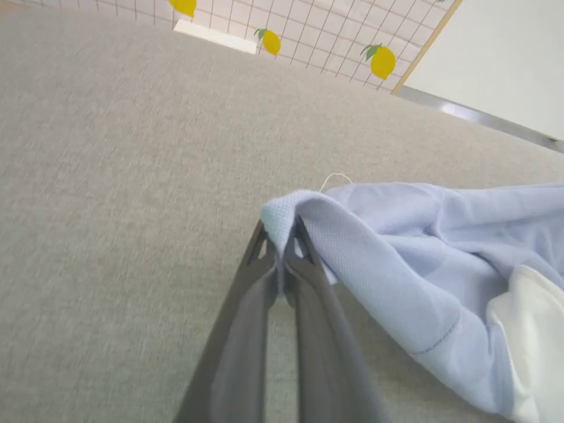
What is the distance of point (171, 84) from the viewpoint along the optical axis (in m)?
0.263

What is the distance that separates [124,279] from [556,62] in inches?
58.83

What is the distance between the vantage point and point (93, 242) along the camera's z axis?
16.6cm

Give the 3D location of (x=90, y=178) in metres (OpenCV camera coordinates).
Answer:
(-0.132, -0.022, 0.187)

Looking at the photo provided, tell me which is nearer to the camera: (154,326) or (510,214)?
(154,326)

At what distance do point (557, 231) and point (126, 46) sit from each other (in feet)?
1.489

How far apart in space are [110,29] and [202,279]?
305mm

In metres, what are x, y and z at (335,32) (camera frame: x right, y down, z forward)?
(0.147, -0.500, 0.776)

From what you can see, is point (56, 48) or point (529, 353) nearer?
point (529, 353)

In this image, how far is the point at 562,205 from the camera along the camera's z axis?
25.3 cm

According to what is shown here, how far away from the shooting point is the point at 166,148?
0.219m

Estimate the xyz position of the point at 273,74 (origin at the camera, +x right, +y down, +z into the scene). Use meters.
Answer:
(-0.010, -0.163, 0.332)

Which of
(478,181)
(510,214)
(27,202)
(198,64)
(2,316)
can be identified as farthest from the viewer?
(478,181)

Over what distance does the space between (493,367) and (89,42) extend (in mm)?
434

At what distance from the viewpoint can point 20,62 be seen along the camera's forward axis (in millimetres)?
232

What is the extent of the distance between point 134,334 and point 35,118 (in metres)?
0.181

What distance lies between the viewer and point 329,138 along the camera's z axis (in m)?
0.286

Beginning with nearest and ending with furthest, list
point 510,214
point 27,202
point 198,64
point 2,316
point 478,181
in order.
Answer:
point 2,316 → point 27,202 → point 510,214 → point 198,64 → point 478,181

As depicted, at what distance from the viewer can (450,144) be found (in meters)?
0.365

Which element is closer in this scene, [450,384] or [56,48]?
[450,384]

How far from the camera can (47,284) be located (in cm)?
14.8

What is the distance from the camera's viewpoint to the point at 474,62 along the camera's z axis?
101.5 cm

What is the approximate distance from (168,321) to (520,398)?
214 millimetres
